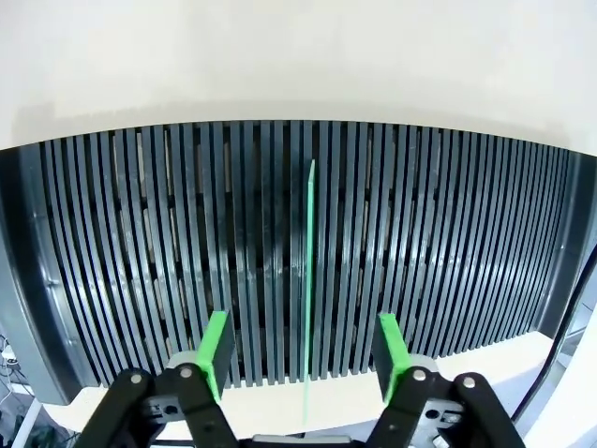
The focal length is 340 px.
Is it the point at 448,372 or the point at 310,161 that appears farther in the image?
the point at 448,372

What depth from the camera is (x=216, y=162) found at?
17.3 cm

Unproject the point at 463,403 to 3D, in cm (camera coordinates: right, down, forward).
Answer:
(5.5, 5.9, 9.1)

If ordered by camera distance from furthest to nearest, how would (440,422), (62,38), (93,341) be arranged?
1. (93,341)
2. (62,38)
3. (440,422)

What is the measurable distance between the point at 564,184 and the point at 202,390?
30.3 centimetres

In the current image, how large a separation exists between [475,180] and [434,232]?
48 mm

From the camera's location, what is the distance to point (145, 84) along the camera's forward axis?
6.73 inches

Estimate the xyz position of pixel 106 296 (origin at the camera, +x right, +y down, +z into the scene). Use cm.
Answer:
(-11.9, 4.4, 18.1)

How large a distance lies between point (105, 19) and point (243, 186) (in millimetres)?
139

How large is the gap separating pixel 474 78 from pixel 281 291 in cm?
20.2

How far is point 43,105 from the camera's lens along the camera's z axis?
0.159 metres

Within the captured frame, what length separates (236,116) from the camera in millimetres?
187

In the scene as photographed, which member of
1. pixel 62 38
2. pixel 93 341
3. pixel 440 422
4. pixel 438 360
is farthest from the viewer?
pixel 438 360

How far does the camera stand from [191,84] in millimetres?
176

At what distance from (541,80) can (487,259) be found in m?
0.163

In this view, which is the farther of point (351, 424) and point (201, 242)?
point (351, 424)

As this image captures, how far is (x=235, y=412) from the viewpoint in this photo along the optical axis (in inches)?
9.98

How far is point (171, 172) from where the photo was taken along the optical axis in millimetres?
175

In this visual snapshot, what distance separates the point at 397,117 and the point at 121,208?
0.179 metres

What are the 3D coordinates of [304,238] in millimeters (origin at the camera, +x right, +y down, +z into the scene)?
(3, 8, 195)

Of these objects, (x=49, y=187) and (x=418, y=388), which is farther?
(x=49, y=187)

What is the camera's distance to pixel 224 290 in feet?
0.645

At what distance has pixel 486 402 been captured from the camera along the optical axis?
0.087m
